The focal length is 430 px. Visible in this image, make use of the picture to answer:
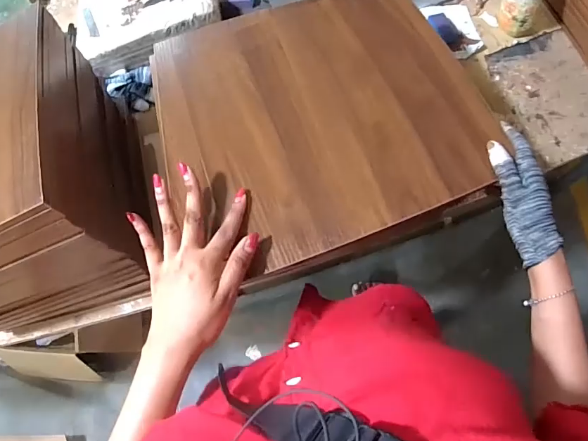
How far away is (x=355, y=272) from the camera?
1.457m

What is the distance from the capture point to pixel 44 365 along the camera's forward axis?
4.288 ft

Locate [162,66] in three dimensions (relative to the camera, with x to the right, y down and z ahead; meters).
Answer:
(-0.176, -0.209, 0.540)

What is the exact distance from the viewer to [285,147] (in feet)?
1.550

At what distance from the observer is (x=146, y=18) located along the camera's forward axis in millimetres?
678

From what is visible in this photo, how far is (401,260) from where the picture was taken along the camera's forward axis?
4.860 ft

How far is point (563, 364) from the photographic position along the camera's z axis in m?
0.344

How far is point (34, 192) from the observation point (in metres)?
0.348

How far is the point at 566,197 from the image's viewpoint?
1.344m

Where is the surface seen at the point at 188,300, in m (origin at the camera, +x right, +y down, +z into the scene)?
(-0.096, 0.074, 0.387)

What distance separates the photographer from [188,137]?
495mm

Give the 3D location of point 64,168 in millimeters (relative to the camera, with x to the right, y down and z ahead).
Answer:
(-242, -54, 409)

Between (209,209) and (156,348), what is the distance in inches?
6.30

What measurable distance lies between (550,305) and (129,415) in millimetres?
425
